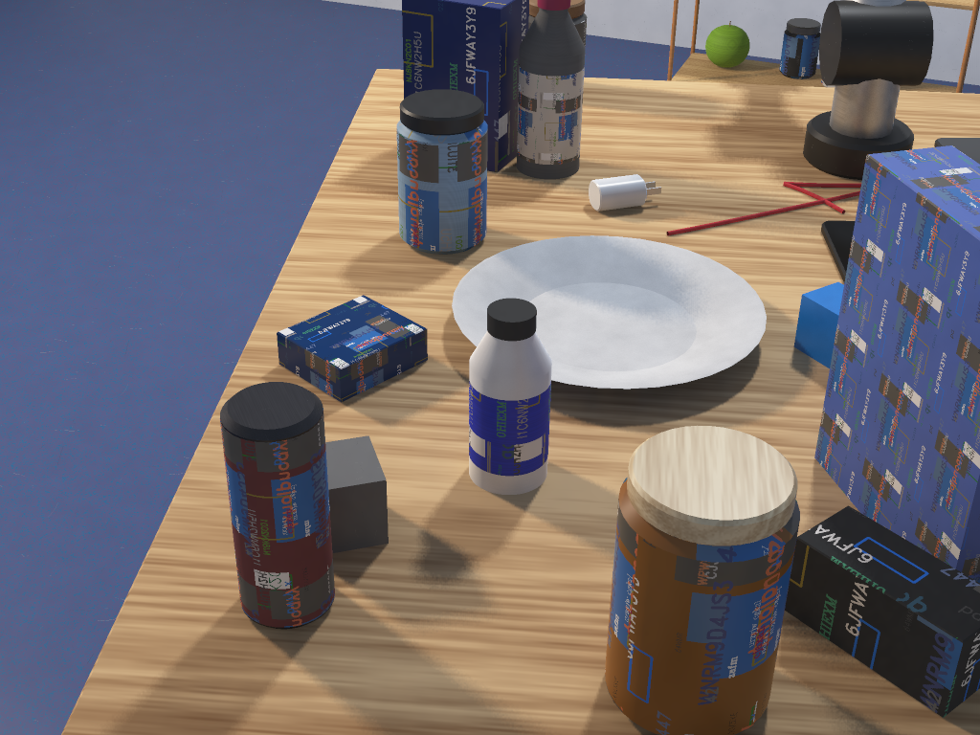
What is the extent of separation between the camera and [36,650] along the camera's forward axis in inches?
70.77

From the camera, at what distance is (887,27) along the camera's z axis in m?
1.220

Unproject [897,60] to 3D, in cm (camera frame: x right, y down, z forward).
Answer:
(37.3, -28.1, 122.7)

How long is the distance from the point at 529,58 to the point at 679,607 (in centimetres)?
71.2

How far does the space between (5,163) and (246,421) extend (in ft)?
9.050

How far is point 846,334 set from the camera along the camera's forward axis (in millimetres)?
825

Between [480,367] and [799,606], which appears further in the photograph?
[480,367]

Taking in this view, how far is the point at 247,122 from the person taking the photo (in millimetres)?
3429

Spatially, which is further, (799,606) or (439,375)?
(439,375)

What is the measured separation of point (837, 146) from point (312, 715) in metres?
0.814

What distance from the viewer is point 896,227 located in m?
0.755

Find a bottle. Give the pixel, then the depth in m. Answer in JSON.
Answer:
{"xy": [509, 402], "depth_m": 0.813}

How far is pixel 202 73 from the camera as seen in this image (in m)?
3.736

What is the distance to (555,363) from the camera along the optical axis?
97.6 cm

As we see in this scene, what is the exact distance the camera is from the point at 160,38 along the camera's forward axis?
398.7 centimetres

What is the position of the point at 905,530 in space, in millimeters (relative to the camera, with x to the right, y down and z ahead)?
(245, 96, 788)

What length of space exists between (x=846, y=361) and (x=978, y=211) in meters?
0.149

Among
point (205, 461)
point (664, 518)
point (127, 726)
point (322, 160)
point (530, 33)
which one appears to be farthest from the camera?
point (322, 160)
